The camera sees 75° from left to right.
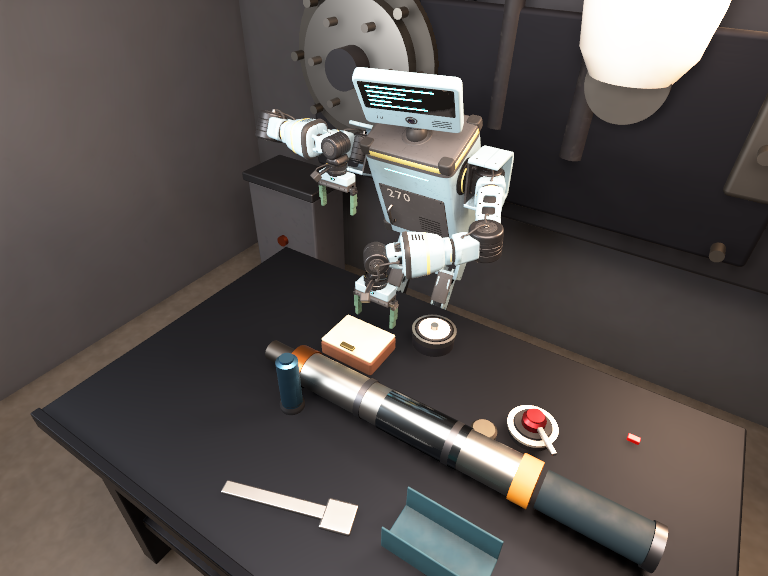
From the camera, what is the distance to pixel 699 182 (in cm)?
166.6

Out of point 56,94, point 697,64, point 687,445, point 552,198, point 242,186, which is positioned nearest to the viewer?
point 687,445

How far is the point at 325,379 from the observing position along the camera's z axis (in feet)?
4.26

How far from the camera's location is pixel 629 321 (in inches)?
94.87

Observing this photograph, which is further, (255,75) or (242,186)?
(242,186)

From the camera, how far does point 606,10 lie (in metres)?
1.44

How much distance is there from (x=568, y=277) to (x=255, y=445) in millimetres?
1796

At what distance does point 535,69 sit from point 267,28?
1.61m

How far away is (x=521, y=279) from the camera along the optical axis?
262.2 cm

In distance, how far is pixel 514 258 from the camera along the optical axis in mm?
2580

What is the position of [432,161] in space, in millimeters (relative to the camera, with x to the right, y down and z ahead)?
(152, -397, 1562)

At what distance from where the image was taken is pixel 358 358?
4.665 ft

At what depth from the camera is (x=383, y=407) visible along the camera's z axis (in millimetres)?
1223

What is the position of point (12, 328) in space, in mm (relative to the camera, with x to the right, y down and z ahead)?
(-1692, 184, 2268)

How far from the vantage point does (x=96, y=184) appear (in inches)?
93.44

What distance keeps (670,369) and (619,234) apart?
90.0 centimetres

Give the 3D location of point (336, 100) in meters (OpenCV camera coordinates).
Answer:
(-0.205, -0.808, 2.147)

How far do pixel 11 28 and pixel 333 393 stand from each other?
1.89m

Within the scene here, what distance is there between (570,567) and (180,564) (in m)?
1.40

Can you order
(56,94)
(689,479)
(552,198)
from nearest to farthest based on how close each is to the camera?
(689,479) → (552,198) → (56,94)

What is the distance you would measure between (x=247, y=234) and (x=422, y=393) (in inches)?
92.08

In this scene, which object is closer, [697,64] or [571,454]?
[571,454]

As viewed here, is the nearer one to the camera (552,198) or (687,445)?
(687,445)
